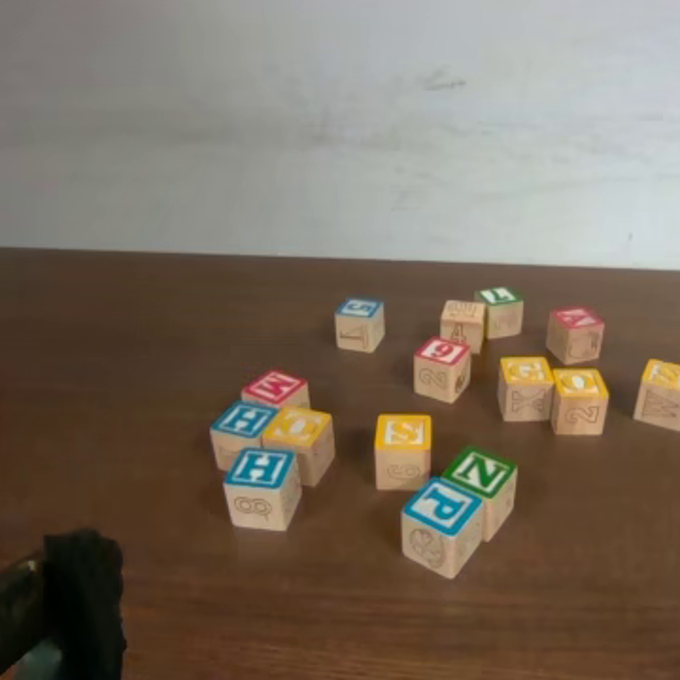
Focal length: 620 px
Please tell me the depth of the blue-faced cube at (444, 510) as seen from the camera. Give it in mm.
290 millimeters
Please check if the blue-faced cube at (444, 510)'s width goes beyond 20 millimeters. Answer yes or no.
yes
Looking at the yellow-faced cube at (524, 384), how wide is it in mm?
33 millimeters
